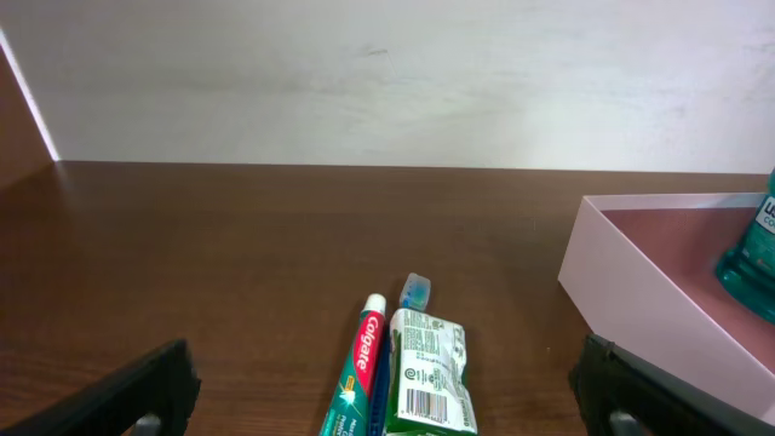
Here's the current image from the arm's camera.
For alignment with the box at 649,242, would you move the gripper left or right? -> Right
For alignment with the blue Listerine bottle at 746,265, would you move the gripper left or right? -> Right
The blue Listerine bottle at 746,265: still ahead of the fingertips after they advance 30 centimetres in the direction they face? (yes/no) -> No
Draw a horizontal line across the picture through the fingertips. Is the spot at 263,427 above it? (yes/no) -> No
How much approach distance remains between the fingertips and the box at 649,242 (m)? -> About 0.250 metres
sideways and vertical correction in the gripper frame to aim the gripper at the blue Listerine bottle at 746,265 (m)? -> Right 0.321 metres / down 0.119 metres
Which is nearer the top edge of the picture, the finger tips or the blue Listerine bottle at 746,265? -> The blue Listerine bottle at 746,265
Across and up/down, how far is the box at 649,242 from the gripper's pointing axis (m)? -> Right 0.246 metres / down 0.110 metres
